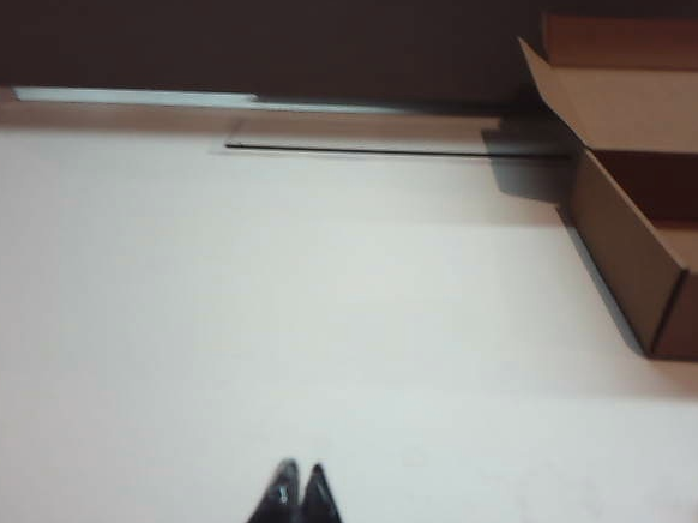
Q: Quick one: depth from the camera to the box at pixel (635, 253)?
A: It's roughly 34.3 centimeters from the lens.
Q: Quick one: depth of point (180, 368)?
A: It's roughly 31.2 centimeters from the lens.
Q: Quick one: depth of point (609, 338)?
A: It's roughly 33.6 centimeters from the lens.
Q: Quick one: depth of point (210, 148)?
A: It's roughly 59.9 centimeters from the lens.
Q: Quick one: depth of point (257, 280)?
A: It's roughly 38.7 centimeters from the lens.
